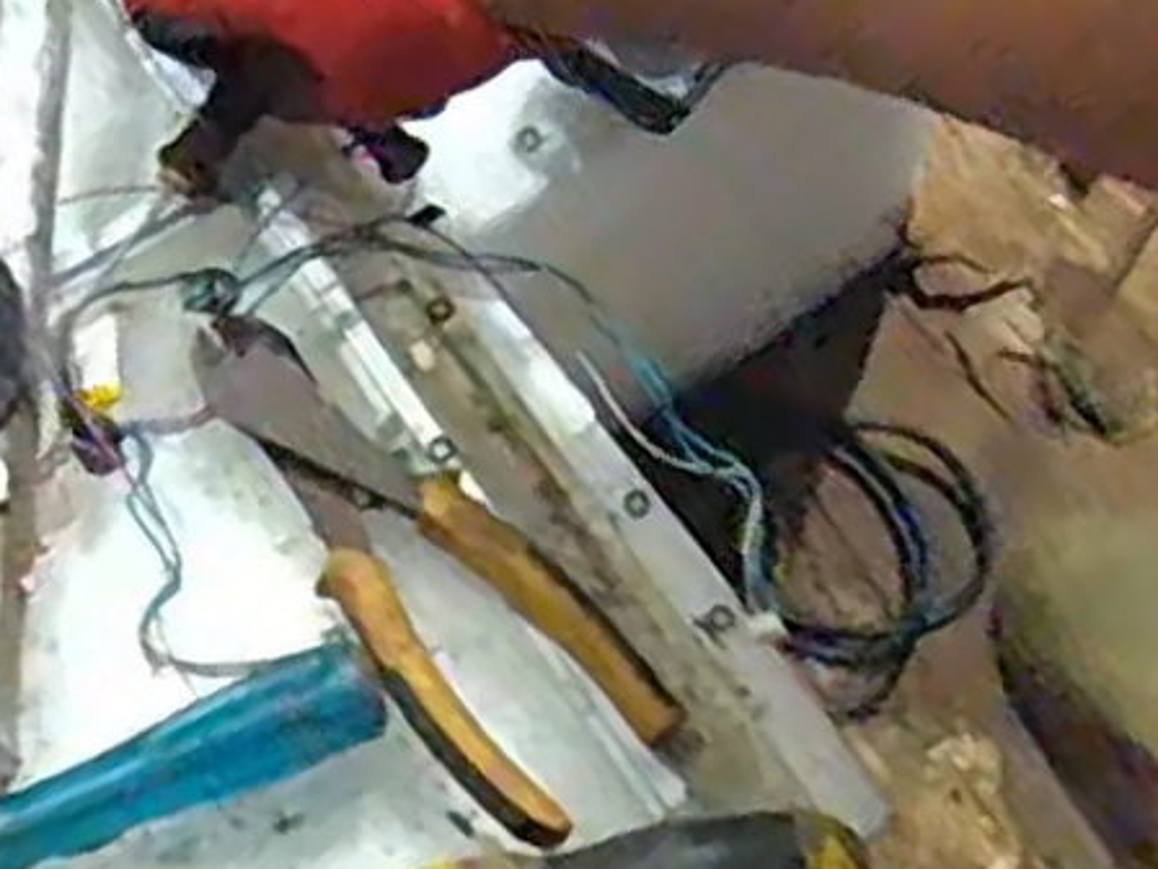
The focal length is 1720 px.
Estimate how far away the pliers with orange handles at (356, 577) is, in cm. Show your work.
Endpoints: (205, 402), (571, 822)
Real size ≈ 15.5 cm
Size in the image = √((571 - 205)² + (822 - 402)²) = 557 px
Distance = focal length · real size / size in the image = 1720 · 15.5 / 557 = 47.9 cm
